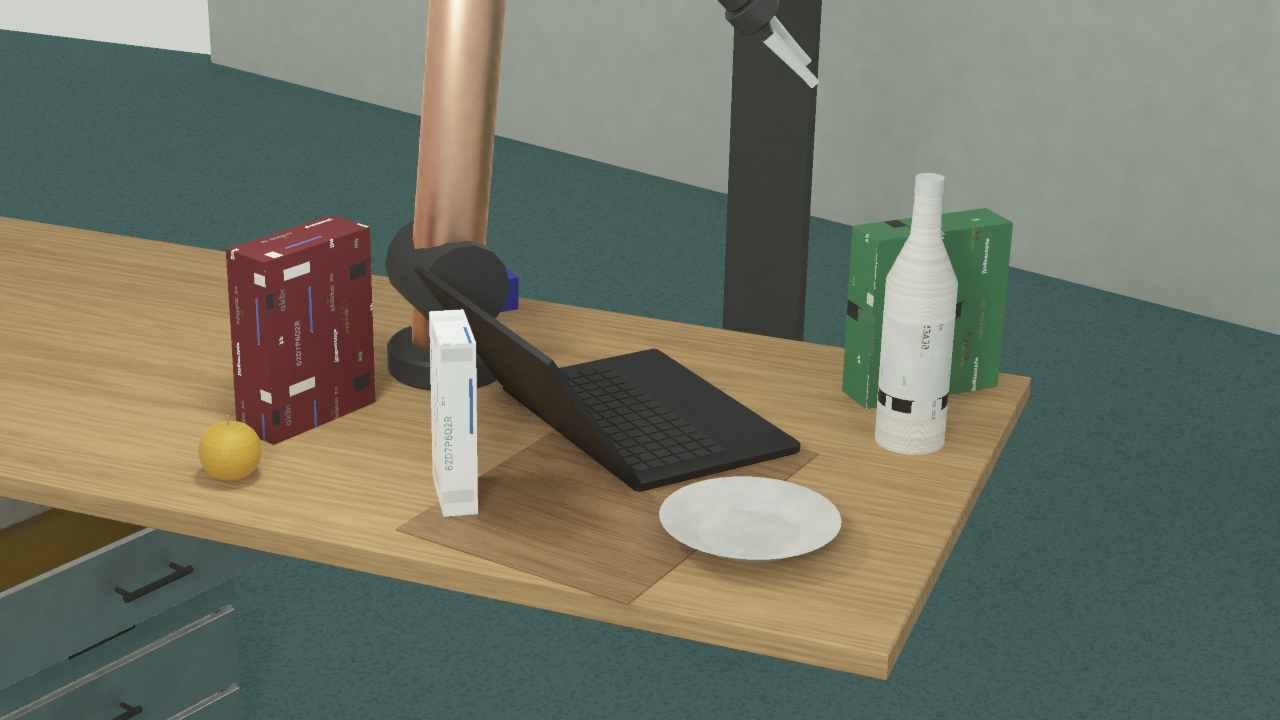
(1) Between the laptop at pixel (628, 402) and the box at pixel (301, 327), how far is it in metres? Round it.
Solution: About 0.4 m apart.
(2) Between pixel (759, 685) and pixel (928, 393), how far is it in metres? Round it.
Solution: About 1.5 m apart.
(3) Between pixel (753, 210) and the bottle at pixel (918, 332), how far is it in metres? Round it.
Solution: About 1.4 m apart.
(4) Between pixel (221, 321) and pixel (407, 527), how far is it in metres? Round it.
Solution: About 0.6 m apart.
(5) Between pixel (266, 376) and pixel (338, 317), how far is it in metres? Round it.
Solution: About 0.1 m apart.
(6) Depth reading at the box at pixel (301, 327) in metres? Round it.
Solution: Its depth is about 2.2 m.
